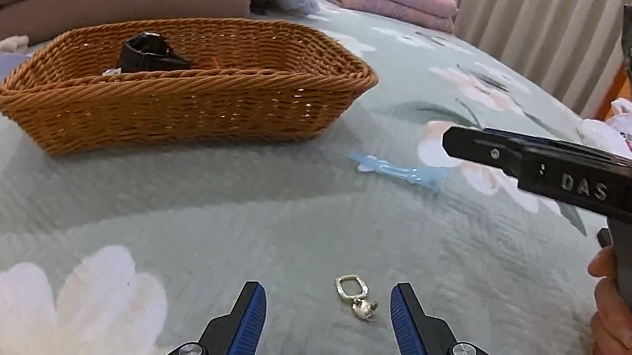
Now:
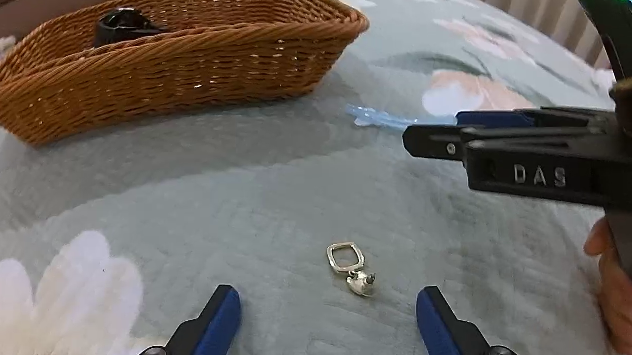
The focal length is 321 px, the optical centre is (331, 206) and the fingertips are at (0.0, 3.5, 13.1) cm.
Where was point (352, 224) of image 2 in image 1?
[356, 259]
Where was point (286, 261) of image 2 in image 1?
[299, 287]
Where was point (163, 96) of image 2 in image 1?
[186, 126]
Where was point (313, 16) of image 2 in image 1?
[324, 63]
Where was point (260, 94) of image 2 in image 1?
[273, 135]
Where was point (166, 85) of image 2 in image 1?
[190, 117]
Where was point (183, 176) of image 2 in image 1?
[205, 205]
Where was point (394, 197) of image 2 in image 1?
[392, 238]
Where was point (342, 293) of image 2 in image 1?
[348, 317]
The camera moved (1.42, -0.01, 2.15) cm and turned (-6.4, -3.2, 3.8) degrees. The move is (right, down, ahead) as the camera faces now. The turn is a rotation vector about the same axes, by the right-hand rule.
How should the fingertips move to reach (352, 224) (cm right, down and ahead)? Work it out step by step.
Same point in image 1: (356, 259)
Lens distortion: small
Without the rotation = (356, 259) rotated by (6.4, 3.2, -3.8) degrees = (376, 221)
Shift in x = 376 − 352 = 24 px
Pixels from centre = 376 − 331 = 45 px
Depth = (focal length × move right − pixels from centre × move ahead) ÷ shift = (321 × 1.42 − 45 × 2.15) ÷ 24 = (455.82 − 96.75) ÷ 24 = 359.07 ÷ 24 = 15.0 cm
Right of the camera = (x − centre x) × depth ÷ focal length = (352 − 331) × 15.0 ÷ 321 = 1.0 cm
Down from the camera = (y − centre y) × depth ÷ focal length = (224 − 206) × 15.0 ÷ 321 = 0.8 cm
From the fingertips = (right, down, depth) − fingertips = (1.0, 0.8, 15.0) − (0.0, 3.5, 13.1) = (1.0, -2.7, 1.9) cm
If I closed now, would that point be between the fingertips? no
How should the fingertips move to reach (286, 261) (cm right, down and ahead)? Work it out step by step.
Same point in image 1: (299, 287)
Lens distortion: small
Without the rotation = (299, 287) rotated by (6.4, 3.2, -3.8) degrees = (322, 251)
Shift in x = 322 − 286 = 36 px
Pixels from centre = 322 − 331 = -9 px
Depth = (focal length × move right − pixels from centre × move ahead) ÷ shift = (321 × 1.42 − (-9) × 2.15) ÷ 36 = (455.82 − (-19.35)) ÷ 36 = 475.17 ÷ 36 = 13.2 cm
Right of the camera = (x − centre x) × depth ÷ focal length = (286 − 331) × 13.2 ÷ 321 = -1.9 cm
Down from the camera = (y − centre y) × depth ÷ focal length = (261 − 206) × 13.2 ÷ 321 = 2.3 cm
From the fingertips = (right, down, depth) − fingertips = (-1.9, 2.3, 13.2) − (0.0, 3.5, 13.1) = (-1.9, -1.2, 0.1) cm
If I closed now, would that point be between the fingertips? maybe
